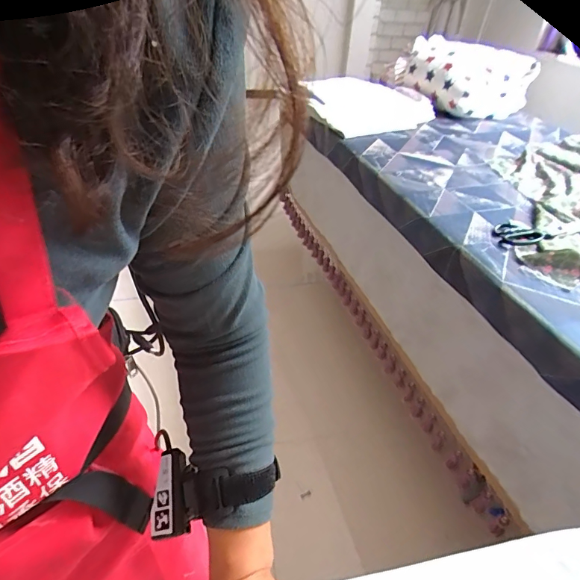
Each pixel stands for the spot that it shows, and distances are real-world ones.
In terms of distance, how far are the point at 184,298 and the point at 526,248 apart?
83.3cm

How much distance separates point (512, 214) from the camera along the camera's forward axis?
3.401 ft

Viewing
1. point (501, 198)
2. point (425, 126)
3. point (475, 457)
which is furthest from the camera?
point (425, 126)

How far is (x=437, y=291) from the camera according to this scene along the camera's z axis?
0.97 metres

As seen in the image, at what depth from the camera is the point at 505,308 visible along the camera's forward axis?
769 mm

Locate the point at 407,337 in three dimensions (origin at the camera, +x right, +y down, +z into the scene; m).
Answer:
(0.323, 0.131, 1.129)

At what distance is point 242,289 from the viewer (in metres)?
0.32

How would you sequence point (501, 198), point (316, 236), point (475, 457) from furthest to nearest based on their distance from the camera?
point (316, 236)
point (501, 198)
point (475, 457)

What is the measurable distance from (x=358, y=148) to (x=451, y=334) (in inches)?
26.93

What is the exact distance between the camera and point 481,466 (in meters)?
0.89

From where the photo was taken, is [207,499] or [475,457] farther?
[475,457]

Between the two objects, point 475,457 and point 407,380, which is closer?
point 475,457

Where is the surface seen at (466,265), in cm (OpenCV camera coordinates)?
(36.5, -5.1, 85.6)

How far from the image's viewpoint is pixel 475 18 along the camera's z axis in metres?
2.01

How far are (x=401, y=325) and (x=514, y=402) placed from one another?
40.5 cm

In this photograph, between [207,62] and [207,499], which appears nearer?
[207,62]

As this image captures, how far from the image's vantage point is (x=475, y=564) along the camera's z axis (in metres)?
0.38

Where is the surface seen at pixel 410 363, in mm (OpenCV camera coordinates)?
(329, 202, 1127)

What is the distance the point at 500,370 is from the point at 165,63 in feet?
2.75

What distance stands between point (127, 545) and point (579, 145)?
5.762 feet

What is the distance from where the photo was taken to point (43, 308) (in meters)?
0.17

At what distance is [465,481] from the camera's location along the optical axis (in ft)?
3.28

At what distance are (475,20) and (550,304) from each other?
1878 millimetres
